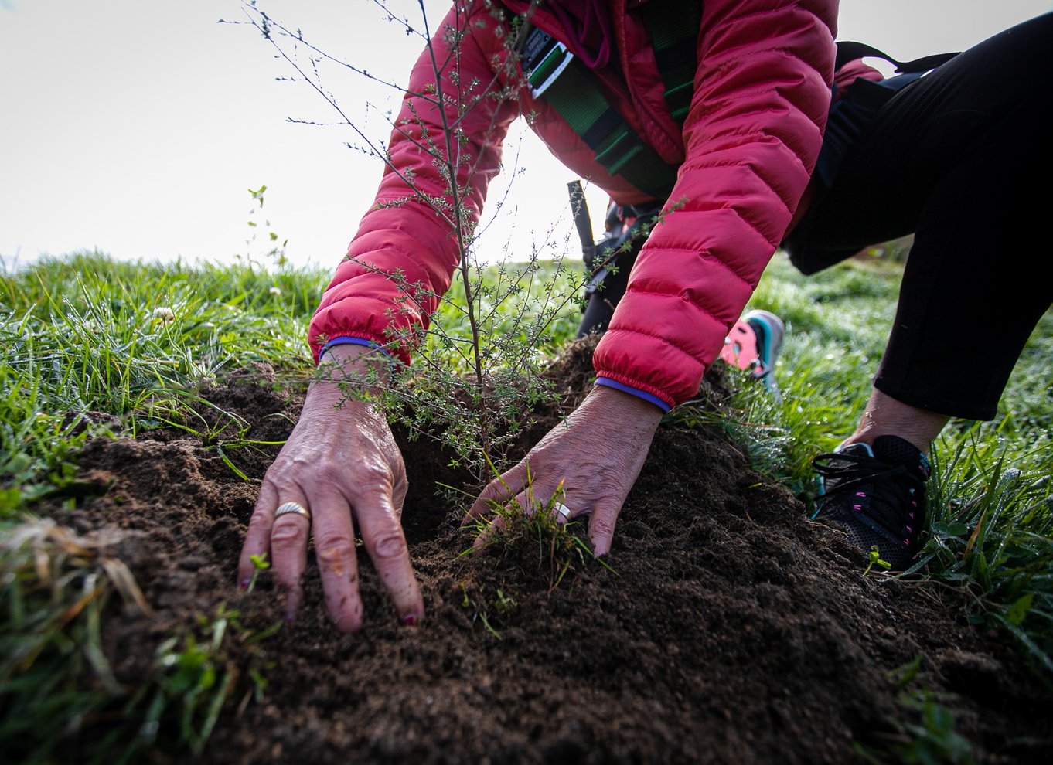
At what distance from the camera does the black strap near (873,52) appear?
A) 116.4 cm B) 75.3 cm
B
